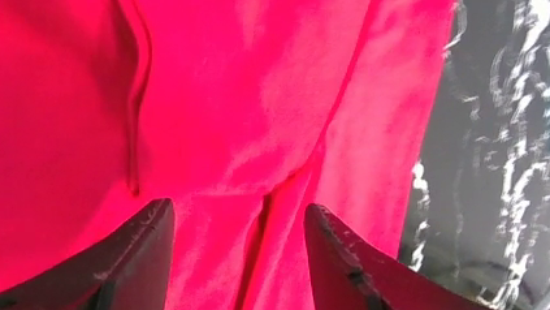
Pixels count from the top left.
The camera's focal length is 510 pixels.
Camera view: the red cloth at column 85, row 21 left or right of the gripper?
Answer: Left.
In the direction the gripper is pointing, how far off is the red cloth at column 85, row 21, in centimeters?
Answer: 3.0 centimeters.
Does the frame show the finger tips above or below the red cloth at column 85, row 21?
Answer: Below.
